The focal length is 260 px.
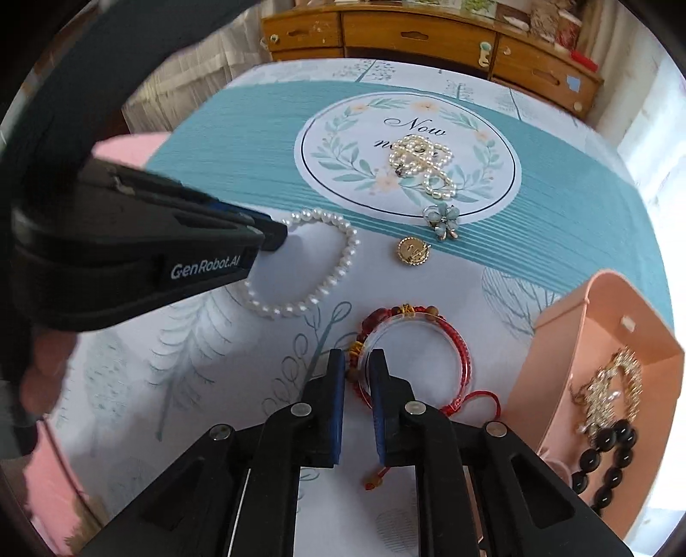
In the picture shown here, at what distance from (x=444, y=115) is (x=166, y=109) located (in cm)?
164.4

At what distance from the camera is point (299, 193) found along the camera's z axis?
18.1 centimetres

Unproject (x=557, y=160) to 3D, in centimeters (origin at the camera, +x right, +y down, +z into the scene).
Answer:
(21.6, -14.2, 18.8)

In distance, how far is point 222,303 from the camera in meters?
0.152

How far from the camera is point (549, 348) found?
0.103 m

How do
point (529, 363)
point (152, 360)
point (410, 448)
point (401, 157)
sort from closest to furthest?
point (410, 448) < point (529, 363) < point (152, 360) < point (401, 157)

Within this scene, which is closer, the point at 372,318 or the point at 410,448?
the point at 410,448

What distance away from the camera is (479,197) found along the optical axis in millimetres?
169

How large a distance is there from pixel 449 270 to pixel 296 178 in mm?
134

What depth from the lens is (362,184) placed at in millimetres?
180

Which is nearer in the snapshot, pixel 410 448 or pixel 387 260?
pixel 410 448

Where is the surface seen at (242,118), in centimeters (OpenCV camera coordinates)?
(-13.4, -21.2, 24.2)

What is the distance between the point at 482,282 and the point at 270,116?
0.895 feet

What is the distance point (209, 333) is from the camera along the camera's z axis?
0.477 feet

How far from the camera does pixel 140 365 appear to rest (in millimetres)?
140

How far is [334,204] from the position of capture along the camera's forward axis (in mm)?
174

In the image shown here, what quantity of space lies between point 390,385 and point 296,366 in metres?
0.062

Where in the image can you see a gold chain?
(609, 397)
